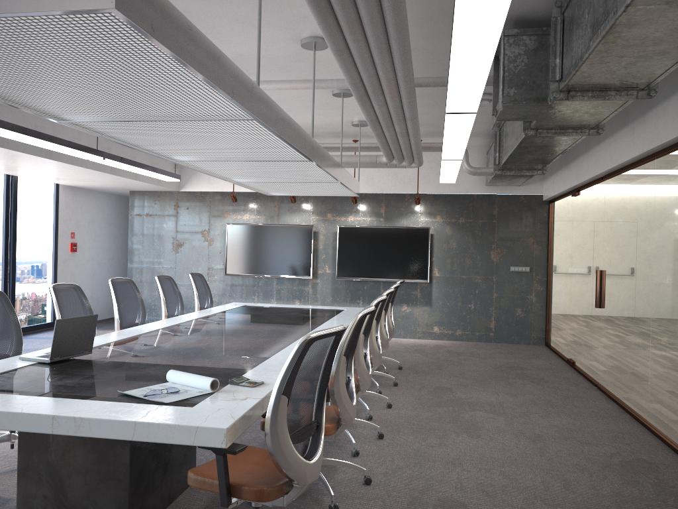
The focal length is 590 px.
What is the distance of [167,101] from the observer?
3276mm

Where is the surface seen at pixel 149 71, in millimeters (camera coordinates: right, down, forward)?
(-873, -846, 2713)

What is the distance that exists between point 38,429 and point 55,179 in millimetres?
7917

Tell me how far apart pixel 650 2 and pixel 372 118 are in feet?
10.7

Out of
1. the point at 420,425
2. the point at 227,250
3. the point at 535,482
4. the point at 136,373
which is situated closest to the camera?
the point at 136,373

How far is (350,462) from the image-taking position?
4.20m

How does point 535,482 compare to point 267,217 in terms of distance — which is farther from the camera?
point 267,217

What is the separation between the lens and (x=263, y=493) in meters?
2.57

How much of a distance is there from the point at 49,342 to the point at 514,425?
22.9 ft

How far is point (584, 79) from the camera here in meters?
3.87

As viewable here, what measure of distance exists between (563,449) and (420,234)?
5.83 m

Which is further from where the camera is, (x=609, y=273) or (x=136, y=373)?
(x=609, y=273)

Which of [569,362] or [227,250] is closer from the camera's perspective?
[569,362]

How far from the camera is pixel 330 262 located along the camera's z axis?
10.5 metres

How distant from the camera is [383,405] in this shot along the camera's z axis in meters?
5.76

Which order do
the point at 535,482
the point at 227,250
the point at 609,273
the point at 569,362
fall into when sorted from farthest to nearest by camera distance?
the point at 227,250, the point at 569,362, the point at 609,273, the point at 535,482

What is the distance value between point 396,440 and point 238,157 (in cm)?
276

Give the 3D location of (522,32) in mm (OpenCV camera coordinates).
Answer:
(1421, -1718, 4541)

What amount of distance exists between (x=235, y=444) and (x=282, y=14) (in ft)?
11.1

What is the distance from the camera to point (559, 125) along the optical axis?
5.25 m

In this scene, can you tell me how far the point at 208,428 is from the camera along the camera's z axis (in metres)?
2.48

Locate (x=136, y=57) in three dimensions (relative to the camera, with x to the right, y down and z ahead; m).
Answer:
(-0.87, -0.84, 2.52)

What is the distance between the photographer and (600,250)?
685 centimetres
